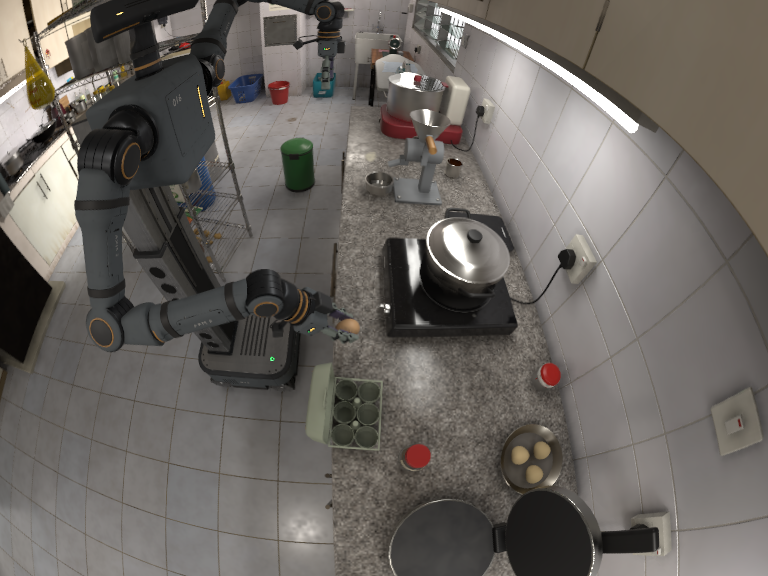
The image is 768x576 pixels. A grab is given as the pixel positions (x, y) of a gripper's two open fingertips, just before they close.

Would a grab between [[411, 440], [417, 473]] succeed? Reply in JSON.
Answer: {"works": true}

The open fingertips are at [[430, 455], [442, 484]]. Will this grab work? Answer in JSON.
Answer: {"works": false, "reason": "finger_hits_object"}

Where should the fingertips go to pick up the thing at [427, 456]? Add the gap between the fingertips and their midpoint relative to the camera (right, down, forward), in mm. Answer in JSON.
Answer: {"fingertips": [[409, 441], [420, 471]], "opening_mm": 66, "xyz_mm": [62, 334, 552]}

